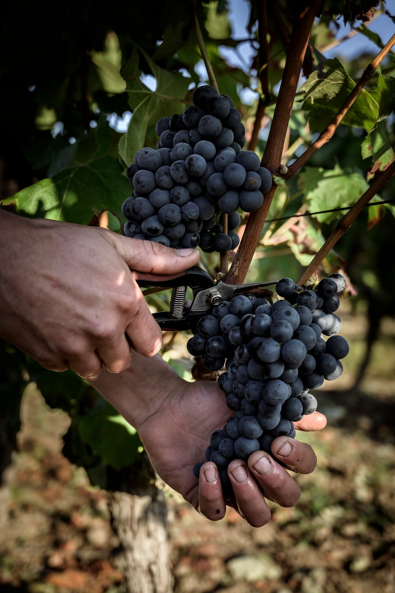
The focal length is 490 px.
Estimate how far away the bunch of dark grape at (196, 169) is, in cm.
35.5
